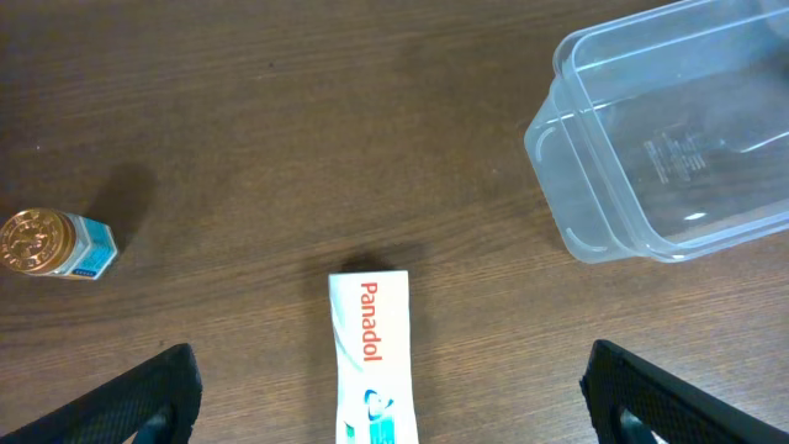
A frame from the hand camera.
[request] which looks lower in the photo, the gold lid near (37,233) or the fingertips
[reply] the fingertips
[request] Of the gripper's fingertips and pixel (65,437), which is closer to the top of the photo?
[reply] the gripper's fingertips
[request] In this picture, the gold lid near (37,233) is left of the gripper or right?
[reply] left
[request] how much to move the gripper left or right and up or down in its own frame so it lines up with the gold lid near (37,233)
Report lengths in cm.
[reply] 20.9 centimeters left / 3.5 centimeters down
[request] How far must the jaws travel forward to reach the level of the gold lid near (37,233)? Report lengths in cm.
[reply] roughly 13.3 centimeters
